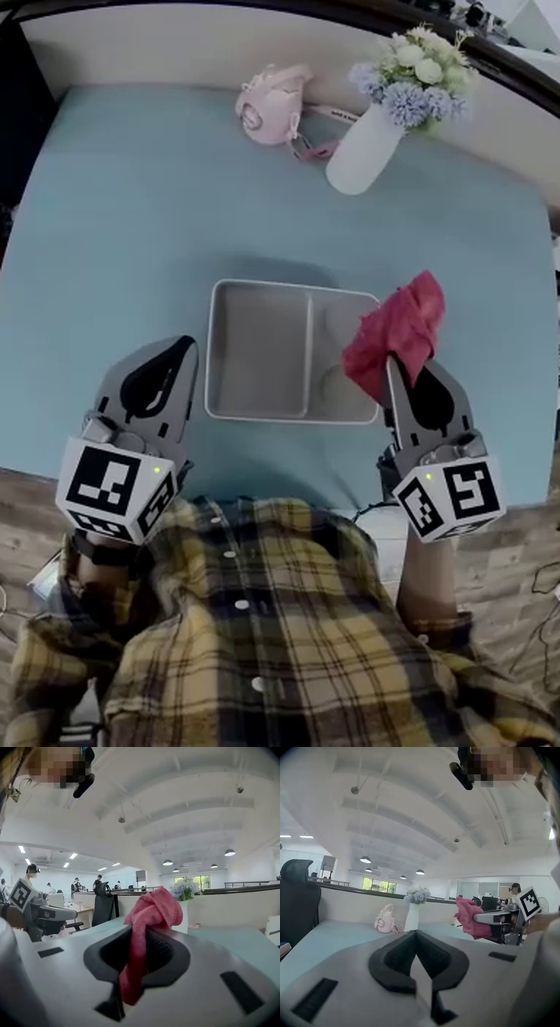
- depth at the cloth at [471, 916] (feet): 0.7
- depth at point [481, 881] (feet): 13.4
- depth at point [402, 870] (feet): 19.0
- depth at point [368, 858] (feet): 10.9
